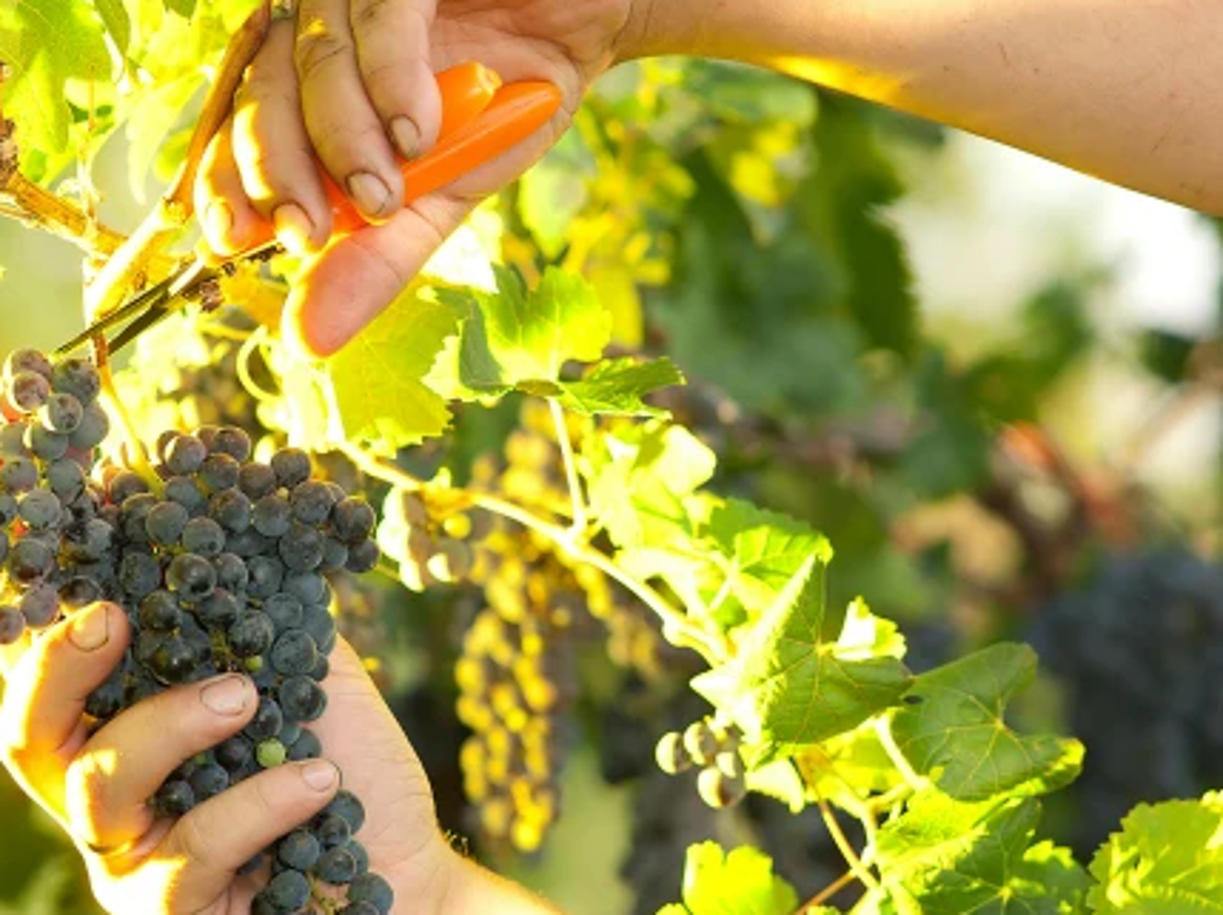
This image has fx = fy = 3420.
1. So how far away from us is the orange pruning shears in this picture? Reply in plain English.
The camera is separated from the orange pruning shears by 1035 millimetres.
